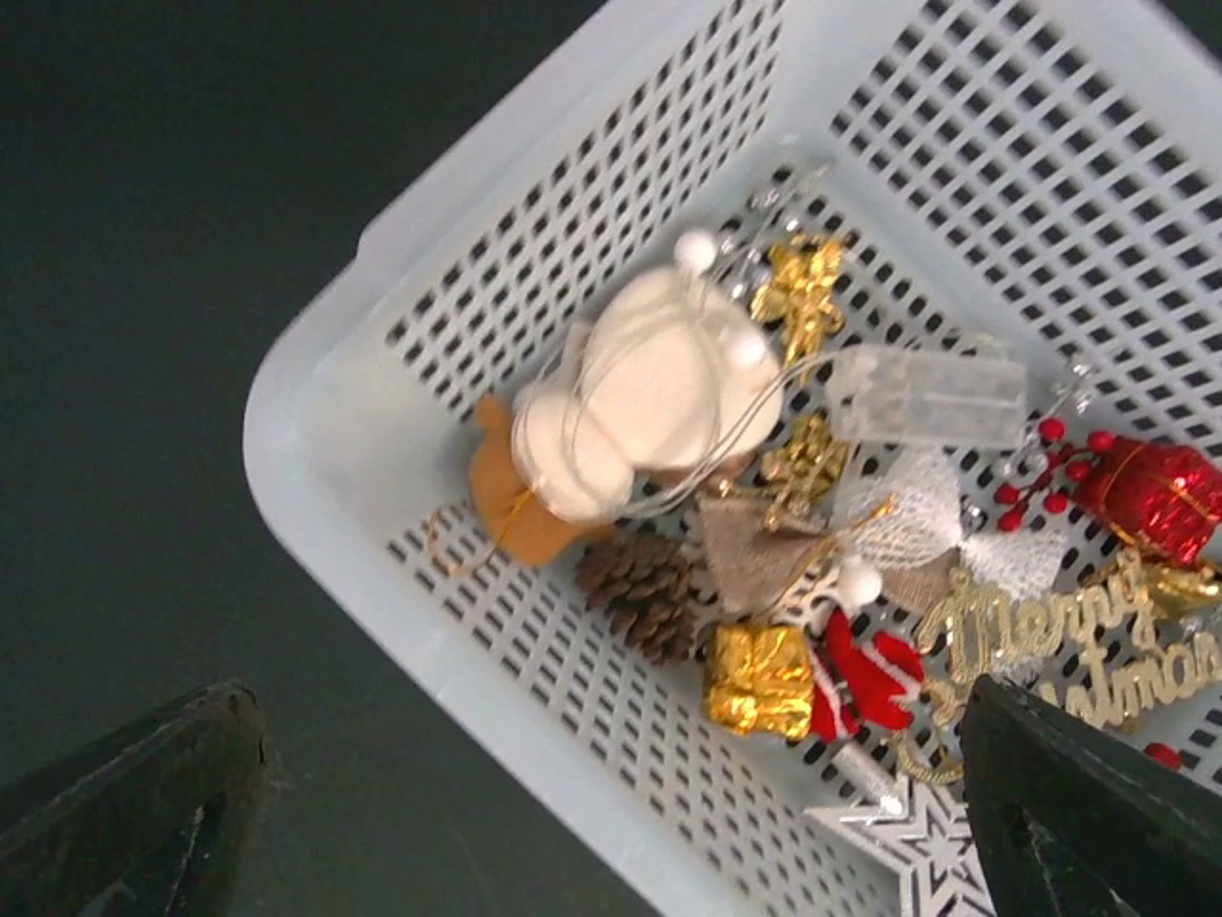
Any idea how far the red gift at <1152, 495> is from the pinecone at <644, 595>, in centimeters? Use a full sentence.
The distance of the red gift at <1152, 495> from the pinecone at <644, 595> is about 18.9 cm.
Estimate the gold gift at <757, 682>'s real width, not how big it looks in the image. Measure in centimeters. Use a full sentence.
To grasp the gold gift at <757, 682>, the gripper must open about 3.6 cm.
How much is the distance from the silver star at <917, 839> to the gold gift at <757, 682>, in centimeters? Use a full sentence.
distance from the silver star at <917, 839> to the gold gift at <757, 682> is roughly 9.1 cm
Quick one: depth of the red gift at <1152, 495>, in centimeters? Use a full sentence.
Looking through the camera, the red gift at <1152, 495> is about 26.9 cm away.
